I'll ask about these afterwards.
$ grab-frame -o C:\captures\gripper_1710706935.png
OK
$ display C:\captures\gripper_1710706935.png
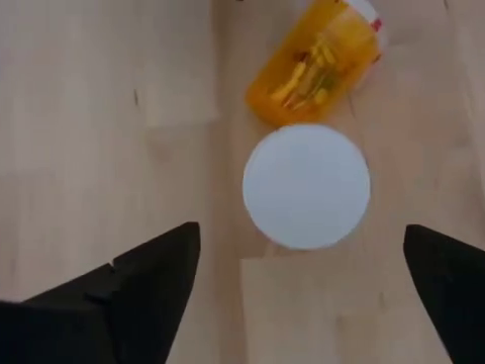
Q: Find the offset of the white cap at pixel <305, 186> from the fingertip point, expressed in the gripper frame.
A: Looks like 0.000 m left, 0.016 m up and 0.012 m forward.
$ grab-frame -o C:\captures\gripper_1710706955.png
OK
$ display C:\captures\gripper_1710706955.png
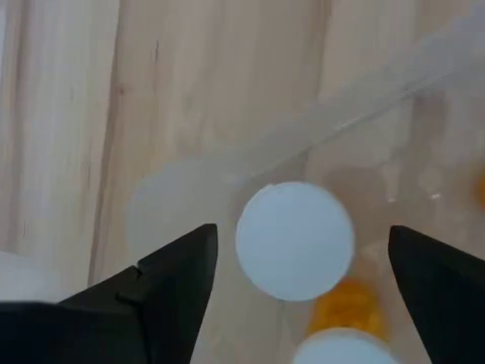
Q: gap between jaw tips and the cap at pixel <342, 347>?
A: Distance is 0.051 m.
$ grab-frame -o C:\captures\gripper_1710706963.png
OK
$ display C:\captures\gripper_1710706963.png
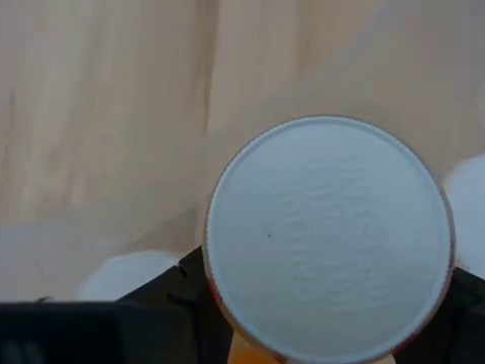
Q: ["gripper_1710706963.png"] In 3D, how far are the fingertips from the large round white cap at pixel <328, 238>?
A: The gap is 0.051 m.
